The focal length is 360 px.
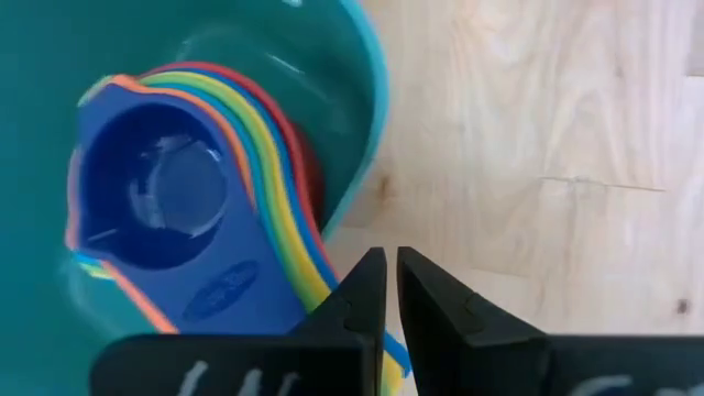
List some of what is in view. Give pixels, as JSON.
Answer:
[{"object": "rainbow-coloured plastic measuring cups", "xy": [188, 209]}]

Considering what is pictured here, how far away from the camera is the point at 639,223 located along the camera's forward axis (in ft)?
0.465

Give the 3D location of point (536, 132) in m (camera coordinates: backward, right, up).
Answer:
(-0.150, 0.077, 0.028)

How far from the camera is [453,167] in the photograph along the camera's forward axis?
0.158m

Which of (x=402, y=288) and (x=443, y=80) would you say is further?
(x=443, y=80)

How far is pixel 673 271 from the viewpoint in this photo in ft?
0.457

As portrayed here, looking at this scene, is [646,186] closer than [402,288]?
No

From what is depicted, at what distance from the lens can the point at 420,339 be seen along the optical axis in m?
0.078

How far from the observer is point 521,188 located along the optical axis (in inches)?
5.96

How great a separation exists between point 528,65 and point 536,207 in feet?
0.197

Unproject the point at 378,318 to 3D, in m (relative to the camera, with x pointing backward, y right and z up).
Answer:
(-0.065, 0.005, -0.022)

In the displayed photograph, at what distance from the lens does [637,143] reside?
0.141m

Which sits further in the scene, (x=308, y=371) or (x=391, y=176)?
(x=391, y=176)

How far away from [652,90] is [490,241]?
0.086 meters

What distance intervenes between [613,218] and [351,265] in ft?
0.368

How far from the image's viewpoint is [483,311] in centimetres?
6.5

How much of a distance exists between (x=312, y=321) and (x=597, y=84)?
0.151 m

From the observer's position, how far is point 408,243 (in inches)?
6.42
